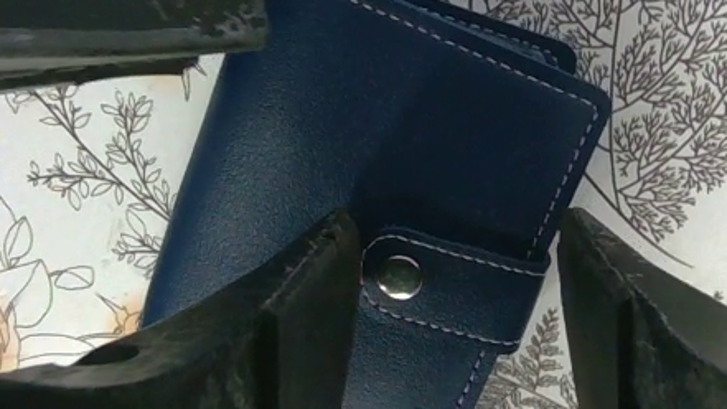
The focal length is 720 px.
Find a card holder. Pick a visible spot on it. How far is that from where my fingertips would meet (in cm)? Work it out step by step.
Where the fingertips would meet: pixel (458, 225), depth ≈ 14.9 cm
Card holder: pixel (409, 112), depth ≈ 14.3 cm
Ahead = object depth − fingertip depth = 14.3 − 14.9 = -0.6 cm
Right of the fingertips ≈ -1.0 cm
Down from the fingertips ≈ -2.3 cm
Distance = √(ahead² + right² + down²) = √((-0.6)² + (-1.0)² + (-2.3)²) = 2.6 cm
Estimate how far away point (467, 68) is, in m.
0.141
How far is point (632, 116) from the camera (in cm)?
16.0
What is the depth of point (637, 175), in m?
0.162
